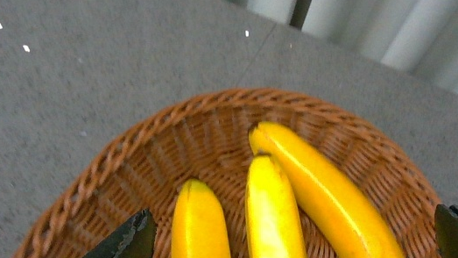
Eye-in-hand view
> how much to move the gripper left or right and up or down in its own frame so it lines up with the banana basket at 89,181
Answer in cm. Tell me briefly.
Shift 11.2 cm left and 6.0 cm down.
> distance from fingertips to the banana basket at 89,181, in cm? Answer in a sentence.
From the end effector fingertips to the banana basket at 89,181 it is 16.0 cm.
